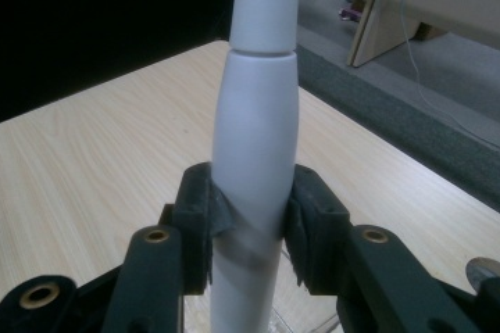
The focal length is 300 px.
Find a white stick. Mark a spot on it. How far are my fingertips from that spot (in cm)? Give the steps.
Where the fingertips would meet: at (242, 183), depth ≈ 11.2 cm
White stick: at (257, 118), depth ≈ 7.6 cm
Forward = object depth - fingertip depth = 7.6 - 11.2 = -3.6 cm
Right of the fingertips ≈ 0.1 cm
Down from the fingertips ≈ -1.9 cm
Distance = √(forward² + right² + down²) = √((-3.6)² + 0.1² + (-1.9)²) = 4.1 cm
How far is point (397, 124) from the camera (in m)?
1.338
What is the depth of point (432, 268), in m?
0.297
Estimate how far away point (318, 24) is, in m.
1.925
